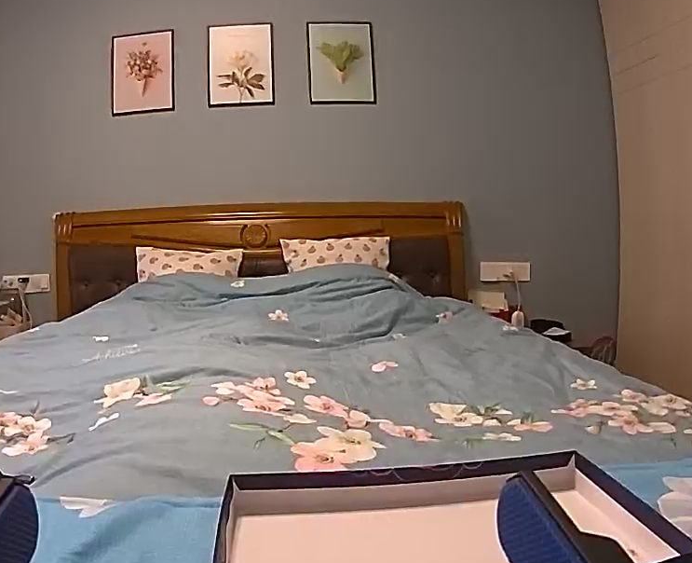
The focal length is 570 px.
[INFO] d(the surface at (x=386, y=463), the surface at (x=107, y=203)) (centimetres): 214.2
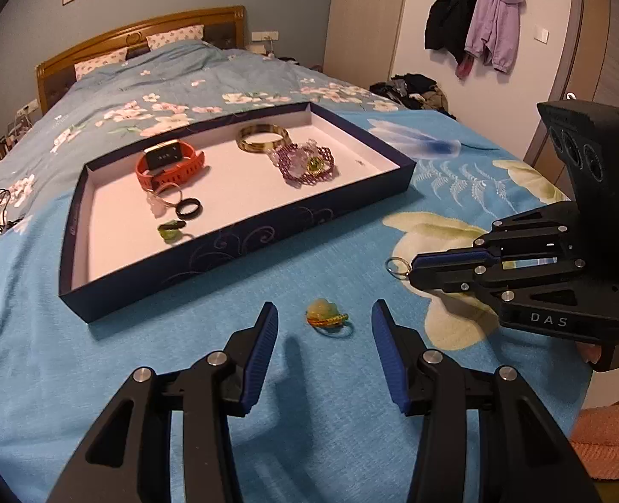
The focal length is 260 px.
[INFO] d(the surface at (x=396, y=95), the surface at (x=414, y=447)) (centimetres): 175.6
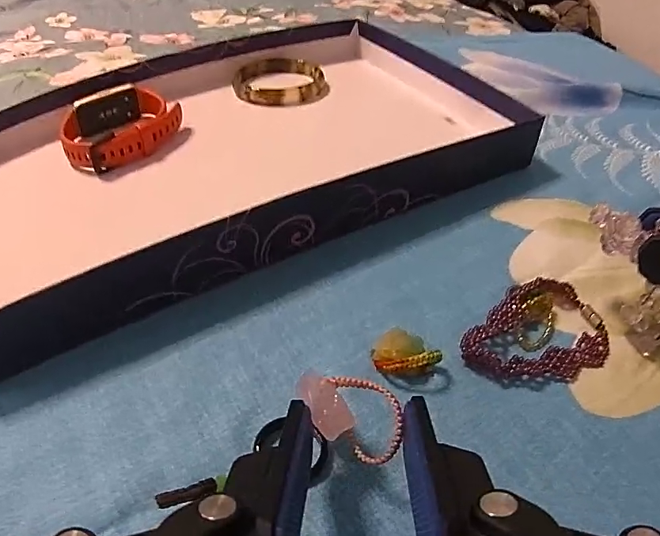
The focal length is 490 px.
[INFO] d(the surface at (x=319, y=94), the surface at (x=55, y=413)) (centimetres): 24.7
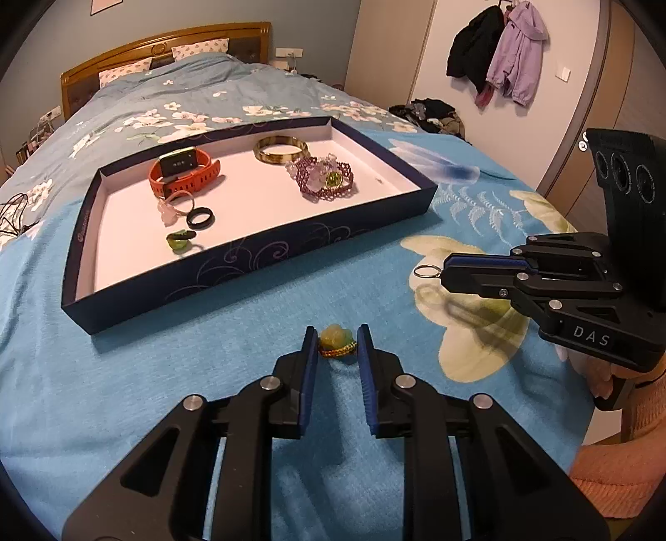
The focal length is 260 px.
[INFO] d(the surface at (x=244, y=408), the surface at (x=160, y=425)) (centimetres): 2.8
